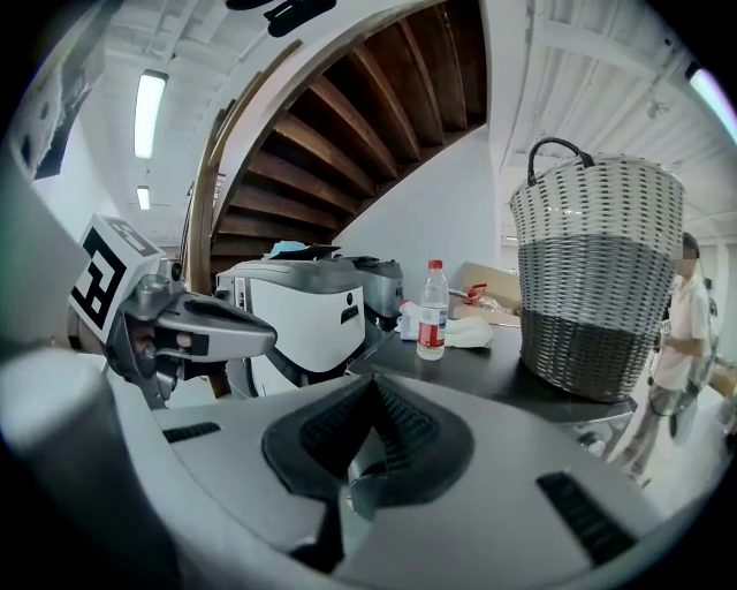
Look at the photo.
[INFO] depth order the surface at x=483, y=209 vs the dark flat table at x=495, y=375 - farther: the surface at x=483, y=209
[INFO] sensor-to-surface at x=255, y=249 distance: 1.5 m
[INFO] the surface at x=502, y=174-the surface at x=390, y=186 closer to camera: the surface at x=390, y=186
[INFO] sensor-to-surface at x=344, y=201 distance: 1.6 m
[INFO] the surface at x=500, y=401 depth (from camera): 0.2 m
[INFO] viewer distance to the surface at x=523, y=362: 0.3 m
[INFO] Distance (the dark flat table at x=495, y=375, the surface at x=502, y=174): 2.9 m
